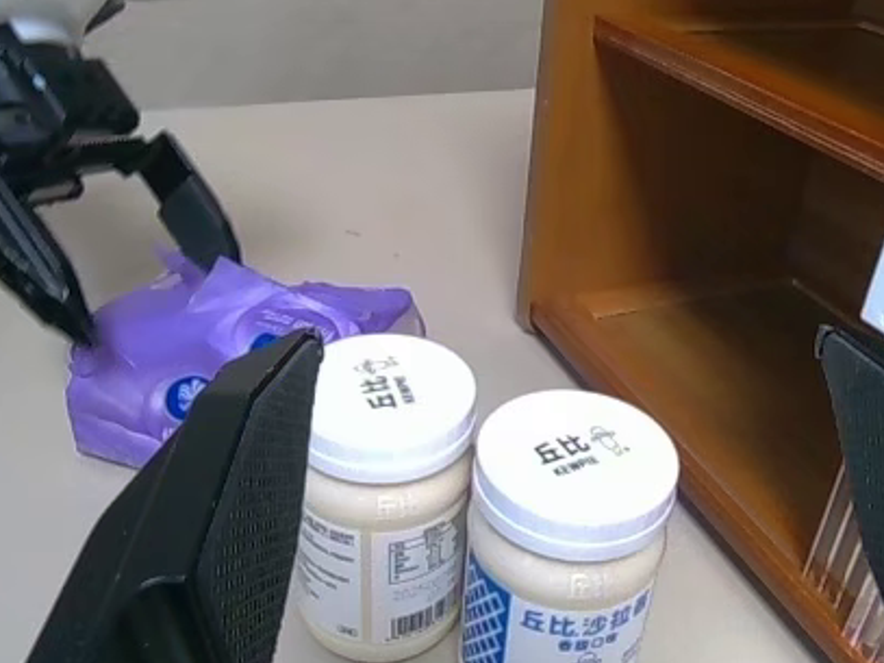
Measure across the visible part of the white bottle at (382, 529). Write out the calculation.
Real size ≈ 9.9 cm
Edge pixels: (368, 662), (404, 338)
Apparent size = √((404 - 368)² + (662 - 338)²) = 326 px
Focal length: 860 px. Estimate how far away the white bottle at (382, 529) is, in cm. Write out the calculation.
Depth = focal length · real size / apparent size = 860 · 9.9 / 326 = 26.1 cm
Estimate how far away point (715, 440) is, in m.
0.337
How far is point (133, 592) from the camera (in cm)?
6.6
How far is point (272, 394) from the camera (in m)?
0.091
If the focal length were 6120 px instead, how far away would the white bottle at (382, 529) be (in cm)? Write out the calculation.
Depth = focal length · real size / apparent size = 6120 · 9.9 / 326 = 185.9 cm
